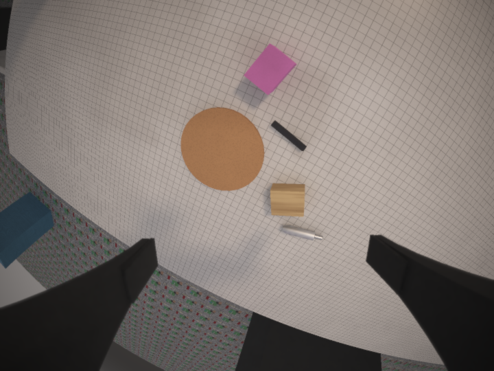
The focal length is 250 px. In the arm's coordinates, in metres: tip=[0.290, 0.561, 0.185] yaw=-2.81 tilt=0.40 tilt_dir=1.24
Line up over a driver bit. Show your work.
Driver bit: pixel (288, 135)
Going straight down, the gripper lands at: (292, 149)
Error right in the image ≈ -0.004 m
Error up in the image ≈ 0.015 m
Image right, in the arm's axes = (cos(yaw), sin(yaw)) = (cos(-2.81), sin(-2.81)) = (-0.946, -0.326)
Image up, in the arm's axes = (-sin(yaw), cos(yaw)) = (0.326, -0.946)
Move = error right × image right + error up × image up = -0.004 × (-0.946, -0.326) + 0.015 × (0.326, -0.946) = (0.009, -0.013) m
New position = tip + move = (0.290, 0.561) + (0.009, -0.013) = (0.299, 0.548) m
Length of the move = √(0.009² + (-0.013)²) = 0.016 m
Lined up before the move (within 0.02 m)? 0.016 < 0.02, so yes
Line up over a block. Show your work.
Block: pixel (287, 199)
Going straight down, the gripper lands at: (292, 149)
Error right in the image ≈ 0.001 m
Error up in the image ≈ -0.049 m
Image right, in the arm's axes = (cos(yaw), sin(yaw)) = (cos(-2.81), sin(-2.81)) = (-0.946, -0.326)
Image up, in the arm's axes = (-sin(yaw), cos(yaw)) = (0.326, -0.946)
Move = error right × image right + error up × image up = 0.001 × (-0.946, -0.326) + (-0.049) × (0.326, -0.946) = (-0.017, 0.046) m
New position = tip + move = (0.290, 0.561) + (-0.017, 0.046) = (0.273, 0.607) m
Length of the move = √((-0.017)² + 0.046²) = 0.049 m
Lined up before the move (within 0.02 m)? 0.049 ≥ 0.02, so no
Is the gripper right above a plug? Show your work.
Plug: pixel (300, 232)
Going straight down, the gripper lands at: (292, 149)
Error right in the image ≈ 0.019 m
Error up in the image ≈ -0.095 m
Image right, in the arm's axes = (cos(yaw), sin(yaw)) = (cos(-2.81), sin(-2.81)) = (-0.946, -0.326)
Image up, in the arm's axes = (-sin(yaw), cos(yaw)) = (0.326, -0.946)
Move = error right × image right + error up × image up = 0.019 × (-0.946, -0.326) + (-0.095) × (0.326, -0.946) = (-0.049, 0.084) m
New position = tip + move = (0.290, 0.561) + (-0.049, 0.084) = (0.241, 0.645) m
Length of the move = √((-0.049)² + 0.084²) = 0.097 m
Lined up (within 0.02 m)? 0.097 ≥ 0.02, so no
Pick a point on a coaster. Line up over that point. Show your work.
Coaster: pixel (222, 148)
Going straight down, the gripper lands at: (292, 149)
Error right in the image ≈ -0.072 m
Error up in the image ≈ -0.005 m
Image right, in the arm's axes = (cos(yaw), sin(yaw)) = (cos(-2.81), sin(-2.81)) = (-0.946, -0.326)
Image up, in the arm's axes = (-sin(yaw), cos(yaw)) = (0.326, -0.946)
Move = error right × image right + error up × image up = -0.072 × (-0.946, -0.326) + (-0.005) × (0.326, -0.946) = (0.066, 0.028) m
New position = tip + move = (0.290, 0.561) + (0.066, 0.028) = (0.356, 0.589) m
Length of the move = √(0.066² + 0.028²) = 0.072 m
Lined up before the move (within 0.02 m)? 0.072 ≥ 0.02, so no
